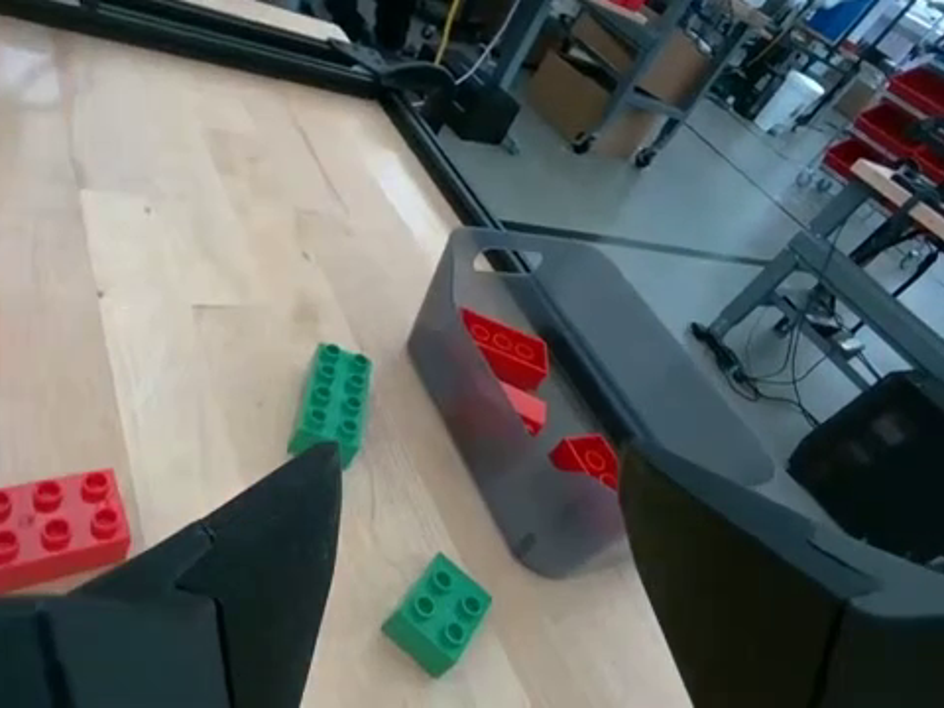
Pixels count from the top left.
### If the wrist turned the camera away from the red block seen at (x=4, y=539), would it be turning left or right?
right

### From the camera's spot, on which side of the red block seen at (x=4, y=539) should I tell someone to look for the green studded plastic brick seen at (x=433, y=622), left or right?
right

